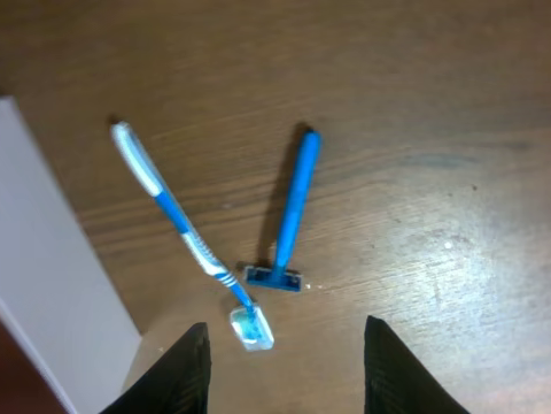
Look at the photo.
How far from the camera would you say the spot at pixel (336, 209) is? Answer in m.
0.262
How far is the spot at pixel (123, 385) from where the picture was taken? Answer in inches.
9.8
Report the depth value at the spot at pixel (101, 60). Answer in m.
0.220
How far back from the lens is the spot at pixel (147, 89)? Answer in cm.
22.7
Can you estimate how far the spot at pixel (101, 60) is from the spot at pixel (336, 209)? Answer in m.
0.177
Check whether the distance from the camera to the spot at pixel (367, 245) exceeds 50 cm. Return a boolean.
false
